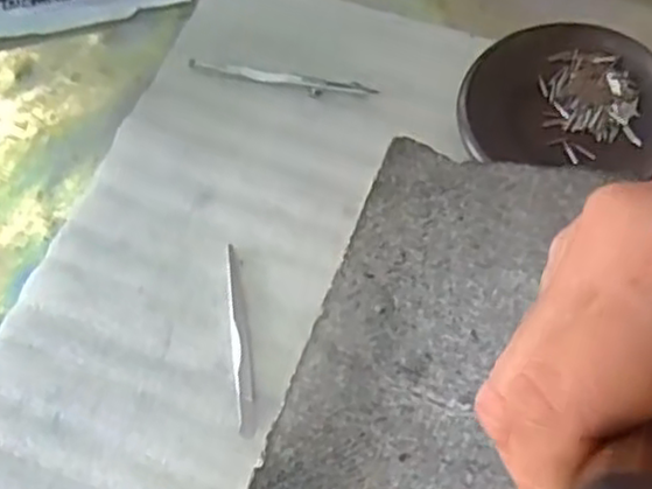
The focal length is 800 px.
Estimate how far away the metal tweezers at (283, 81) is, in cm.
45.1
